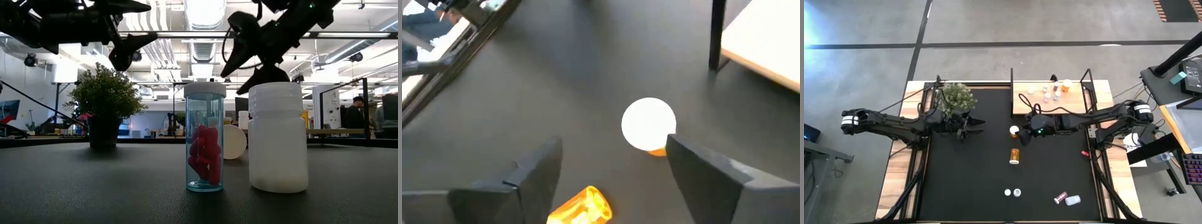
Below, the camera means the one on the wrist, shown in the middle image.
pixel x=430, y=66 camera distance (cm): 43.7
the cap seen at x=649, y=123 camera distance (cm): 17.1
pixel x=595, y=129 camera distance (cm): 26.8
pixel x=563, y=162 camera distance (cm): 27.1
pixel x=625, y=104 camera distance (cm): 26.2
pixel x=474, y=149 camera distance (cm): 35.7
